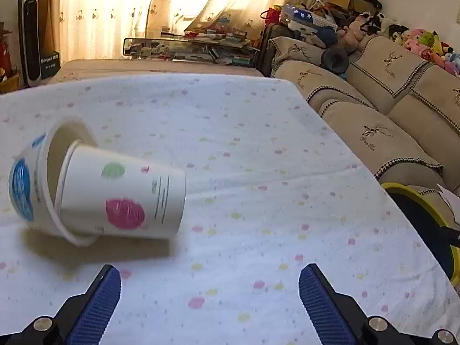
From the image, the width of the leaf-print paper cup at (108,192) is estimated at 0.055 meters.
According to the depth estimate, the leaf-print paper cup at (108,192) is 0.159 meters from the camera.
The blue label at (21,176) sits 0.145 meters from the camera.
